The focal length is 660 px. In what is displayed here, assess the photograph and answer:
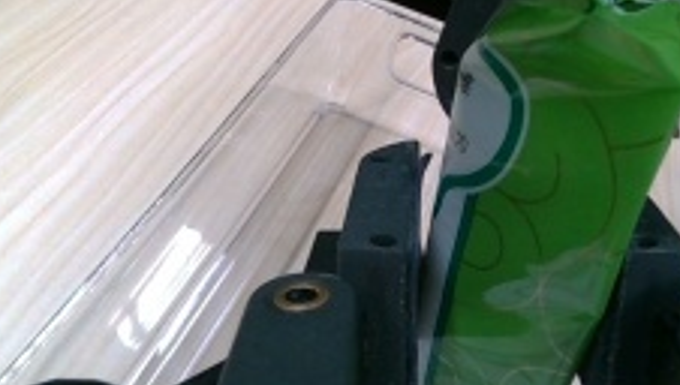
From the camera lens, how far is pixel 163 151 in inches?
14.37

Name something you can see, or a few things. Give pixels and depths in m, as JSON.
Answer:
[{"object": "packet", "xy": [546, 218], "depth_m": 0.074}]

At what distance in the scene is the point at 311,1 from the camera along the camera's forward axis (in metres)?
0.478

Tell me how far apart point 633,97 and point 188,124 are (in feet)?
1.105

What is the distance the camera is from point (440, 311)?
0.085 meters

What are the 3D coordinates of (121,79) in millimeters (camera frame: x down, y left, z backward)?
(-64, 122, -397)

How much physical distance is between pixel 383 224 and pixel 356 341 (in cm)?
2.2

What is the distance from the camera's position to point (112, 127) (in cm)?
37.1

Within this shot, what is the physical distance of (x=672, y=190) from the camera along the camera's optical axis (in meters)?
0.397

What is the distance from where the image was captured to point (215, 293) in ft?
1.024

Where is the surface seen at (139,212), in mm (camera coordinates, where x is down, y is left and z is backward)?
(10, 95, -337)

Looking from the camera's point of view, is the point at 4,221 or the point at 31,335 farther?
the point at 4,221

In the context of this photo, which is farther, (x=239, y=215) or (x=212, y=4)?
(x=212, y=4)

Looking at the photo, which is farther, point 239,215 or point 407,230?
point 239,215

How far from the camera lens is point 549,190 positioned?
0.235 ft

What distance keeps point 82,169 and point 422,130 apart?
0.188m

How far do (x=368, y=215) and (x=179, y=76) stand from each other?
338mm

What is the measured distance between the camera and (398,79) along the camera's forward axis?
0.432 metres
